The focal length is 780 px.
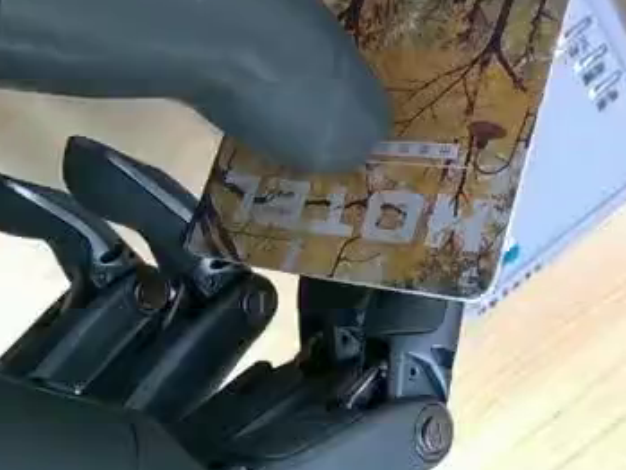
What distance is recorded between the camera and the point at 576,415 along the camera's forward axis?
0.26 m

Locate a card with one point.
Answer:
(434,72)

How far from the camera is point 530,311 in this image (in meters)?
0.24

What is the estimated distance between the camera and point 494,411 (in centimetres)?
24.8

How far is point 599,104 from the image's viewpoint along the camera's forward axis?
191 millimetres

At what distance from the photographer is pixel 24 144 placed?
0.20 metres

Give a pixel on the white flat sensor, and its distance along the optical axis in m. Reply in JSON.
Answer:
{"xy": [598, 117], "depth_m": 0.193}
